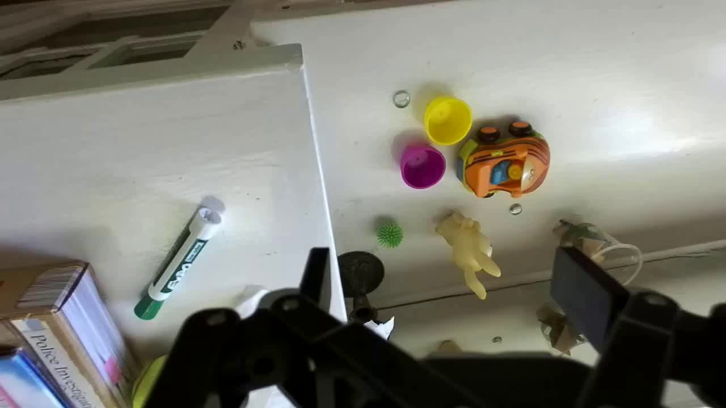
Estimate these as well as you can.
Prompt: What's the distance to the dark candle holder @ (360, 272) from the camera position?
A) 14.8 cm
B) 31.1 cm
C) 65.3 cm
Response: C

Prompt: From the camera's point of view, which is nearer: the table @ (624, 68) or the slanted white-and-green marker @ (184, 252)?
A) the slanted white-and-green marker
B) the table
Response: A

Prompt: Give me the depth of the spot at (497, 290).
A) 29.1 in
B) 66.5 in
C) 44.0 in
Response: A

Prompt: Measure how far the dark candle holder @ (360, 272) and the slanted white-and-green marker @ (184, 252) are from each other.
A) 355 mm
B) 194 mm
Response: A

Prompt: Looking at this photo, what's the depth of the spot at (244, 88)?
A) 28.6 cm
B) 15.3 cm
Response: A

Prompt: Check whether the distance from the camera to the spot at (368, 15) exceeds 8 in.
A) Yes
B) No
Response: A

